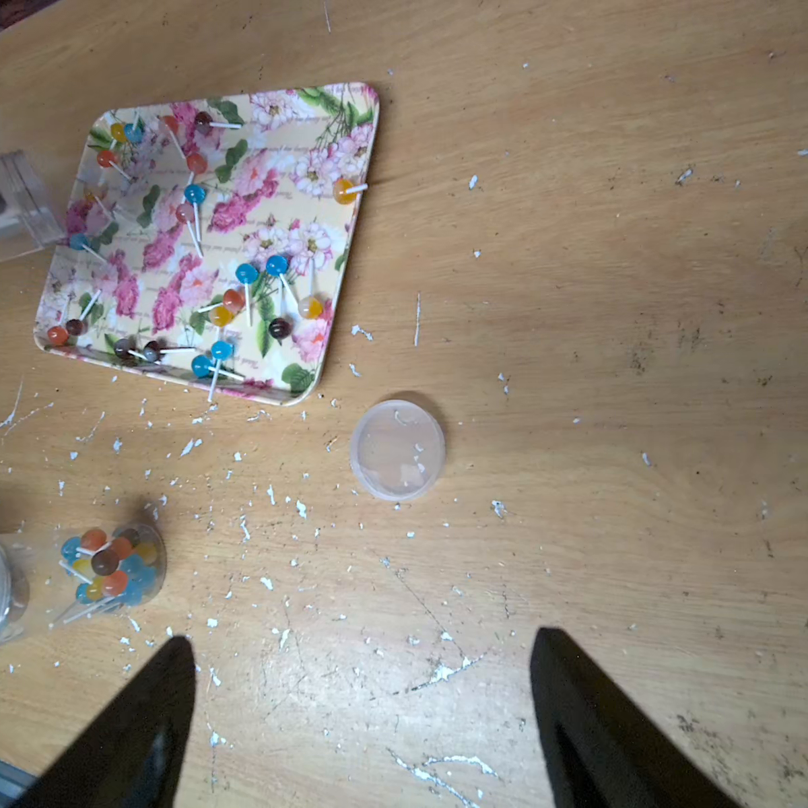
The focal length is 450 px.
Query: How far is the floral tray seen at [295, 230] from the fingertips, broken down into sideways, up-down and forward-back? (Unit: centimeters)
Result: Estimate: 4.6 cm left, 4.5 cm up and 27.7 cm forward.
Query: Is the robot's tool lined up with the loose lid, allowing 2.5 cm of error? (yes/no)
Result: no
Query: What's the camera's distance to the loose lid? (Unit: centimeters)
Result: 26.8 cm from the camera.
